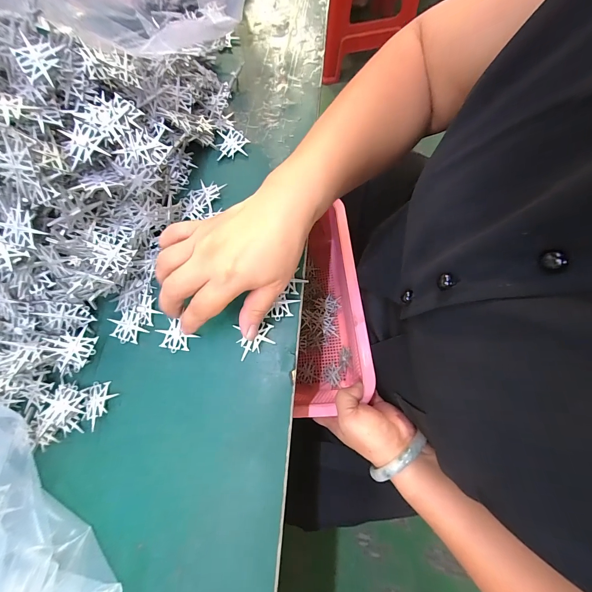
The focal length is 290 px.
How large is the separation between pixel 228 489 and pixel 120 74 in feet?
1.209

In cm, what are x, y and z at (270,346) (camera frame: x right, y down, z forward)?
(-2.4, 4.5, 26.0)

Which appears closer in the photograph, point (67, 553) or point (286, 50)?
point (67, 553)

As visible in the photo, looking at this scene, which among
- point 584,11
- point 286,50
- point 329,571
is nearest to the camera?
point 584,11

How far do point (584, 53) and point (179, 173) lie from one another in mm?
303

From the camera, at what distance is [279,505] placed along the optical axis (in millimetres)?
237

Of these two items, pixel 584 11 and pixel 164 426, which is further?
pixel 164 426

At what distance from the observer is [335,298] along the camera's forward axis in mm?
444

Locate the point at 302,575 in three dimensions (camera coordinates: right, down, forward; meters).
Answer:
(0.014, 0.745, 0.795)

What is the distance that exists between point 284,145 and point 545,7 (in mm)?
214

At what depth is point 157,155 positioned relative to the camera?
23.5 centimetres

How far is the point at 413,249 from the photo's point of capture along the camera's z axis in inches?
8.56

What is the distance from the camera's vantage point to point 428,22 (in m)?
0.240

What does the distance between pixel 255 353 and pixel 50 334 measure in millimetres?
189

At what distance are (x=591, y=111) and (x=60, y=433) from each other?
415 mm

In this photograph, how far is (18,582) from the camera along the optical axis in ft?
0.670

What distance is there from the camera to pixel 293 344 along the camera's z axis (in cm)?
26.2

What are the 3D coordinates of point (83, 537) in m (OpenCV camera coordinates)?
(-0.171, 0.193, 0.227)

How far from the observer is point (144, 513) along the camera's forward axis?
23.4cm

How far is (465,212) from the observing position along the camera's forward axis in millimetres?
180

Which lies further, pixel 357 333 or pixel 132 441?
pixel 357 333

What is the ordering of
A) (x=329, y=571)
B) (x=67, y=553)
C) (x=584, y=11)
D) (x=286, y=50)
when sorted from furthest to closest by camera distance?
(x=329, y=571) > (x=286, y=50) > (x=67, y=553) > (x=584, y=11)

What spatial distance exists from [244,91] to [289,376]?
328 millimetres
